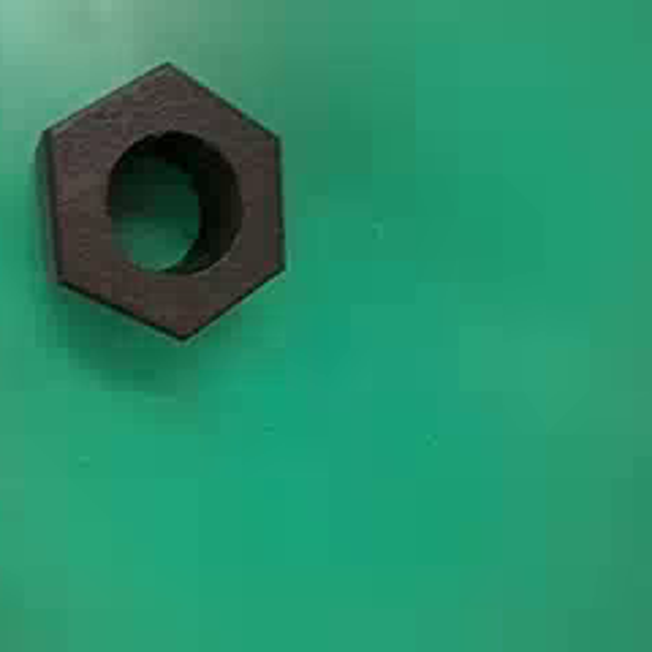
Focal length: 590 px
width of the black hexagonal nut @ x=161, y=118? Use a full sentence. -> A gripper closing on the black hexagonal nut @ x=161, y=118 needs an opening of about 8.5 centimeters.
Camera-to-black hexagonal nut @ x=161, y=118 range? Use a full sentence. -> The camera depth at the black hexagonal nut @ x=161, y=118 is 20.2 centimeters.
